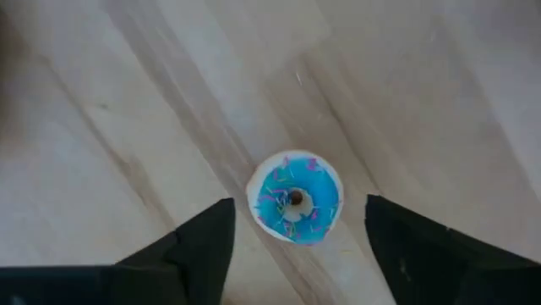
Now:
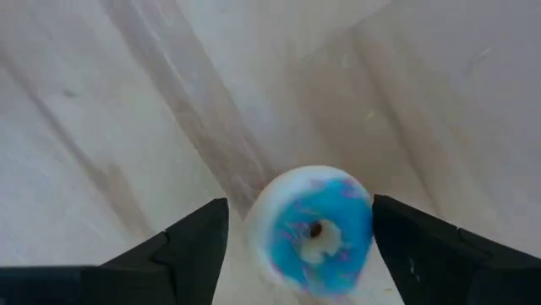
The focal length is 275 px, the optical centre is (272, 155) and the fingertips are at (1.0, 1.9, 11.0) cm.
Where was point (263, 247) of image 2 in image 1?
[254, 208]
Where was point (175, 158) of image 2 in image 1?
[180, 151]
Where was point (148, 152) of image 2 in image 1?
[160, 148]
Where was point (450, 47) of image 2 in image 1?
[376, 66]
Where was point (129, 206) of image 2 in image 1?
[146, 188]
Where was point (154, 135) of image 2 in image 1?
[164, 135]
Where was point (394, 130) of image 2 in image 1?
[340, 127]
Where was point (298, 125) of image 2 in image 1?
[269, 125]
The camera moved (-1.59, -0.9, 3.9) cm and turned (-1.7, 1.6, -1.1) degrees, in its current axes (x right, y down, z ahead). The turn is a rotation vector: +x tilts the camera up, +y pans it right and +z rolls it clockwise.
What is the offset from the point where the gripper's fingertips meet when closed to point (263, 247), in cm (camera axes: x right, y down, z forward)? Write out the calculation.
In image 1: (254, 208)
Lens distortion: small
With the camera's turn undone = (254, 208) rotated by (1.7, -1.6, 1.1) degrees = (245, 199)
Disparity in y = 199 - 247 = -48 px
Pixels from centre = 199 - 155 = 44 px
Depth = (focal length * move down - pixels from centre * move ahead) / disparity = (275 * (-0.9) - 44 * 3.9) / (-48) = (-247.5 - 171.6) / (-48) = -419.1 / (-48) = 8.7 cm
Right of the camera = (x - centre x) * depth / focal length = (263 - 272) * 8.7 / 275 = -0.3 cm
Down from the camera = (y - centre y) * depth / focal length = (247 - 155) * 8.7 / 275 = 2.9 cm
From the fingertips = (right, down, depth) - fingertips = (-0.3, 2.9, 8.7) - (1.0, 1.9, 11.0) = (-1.3, 1.0, -2.3) cm
Between the fingers? yes
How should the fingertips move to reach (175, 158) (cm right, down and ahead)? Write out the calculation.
In image 1: (180, 151)
Lens distortion: small
With the camera's turn undone = (180, 151) rotated by (1.7, -1.6, 1.1) degrees = (171, 141)
Disparity in y = 141 - 158 = -17 px
Pixels from centre = 141 - 155 = -14 px
Depth = (focal length * move down - pixels from centre * move ahead) / disparity = (275 * (-0.9) - (-14) * 3.9) / (-17) = (-247.5 - (-54.6)) / (-17) = -192.9 / (-17) = 11.3 cm
Right of the camera = (x - centre x) * depth / focal length = (175 - 272) * 11.3 / 275 = -4.0 cm
Down from the camera = (y - centre y) * depth / focal length = (158 - 155) * 11.3 / 275 = 0.1 cm
From the fingertips = (right, down, depth) - fingertips = (-4.0, 0.1, 11.3) - (1.0, 1.9, 11.0) = (-5.0, -1.8, 0.3) cm
Between the fingers? no
